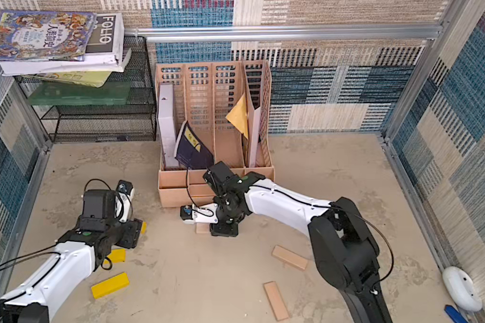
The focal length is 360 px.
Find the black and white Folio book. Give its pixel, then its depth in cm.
(106, 52), 81.7 cm
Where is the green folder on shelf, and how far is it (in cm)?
(115, 93), 106.0 cm
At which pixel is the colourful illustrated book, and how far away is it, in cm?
(24, 40), 81.9 cm
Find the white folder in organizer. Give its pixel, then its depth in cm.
(167, 111), 100.2 cm
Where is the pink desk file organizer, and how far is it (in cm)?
(206, 111), 119.0 cm
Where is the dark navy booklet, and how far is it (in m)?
(190, 150), 1.071 m
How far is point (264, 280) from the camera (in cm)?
91.4
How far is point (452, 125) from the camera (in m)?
0.960
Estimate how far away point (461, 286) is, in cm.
85.2
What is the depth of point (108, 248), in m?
0.692
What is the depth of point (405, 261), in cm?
94.7
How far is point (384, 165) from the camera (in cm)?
115.3
